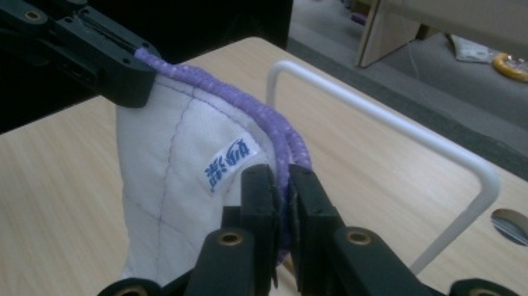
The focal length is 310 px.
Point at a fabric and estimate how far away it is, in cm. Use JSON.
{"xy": [204, 132], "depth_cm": 11.7}
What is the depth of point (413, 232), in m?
0.342
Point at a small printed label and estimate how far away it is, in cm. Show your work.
Location: (231, 157)
Opposite edges: (206, 180), (252, 139)
Span in the image = √((252 - 206)² + (180 - 139)²) = 62 px
True span ≈ 2.4 cm
Depth = focal length · true span / span in the image = 310 · 2.4 / 62 = 12.0 cm
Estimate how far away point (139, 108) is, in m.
0.143
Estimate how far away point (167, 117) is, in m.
0.129
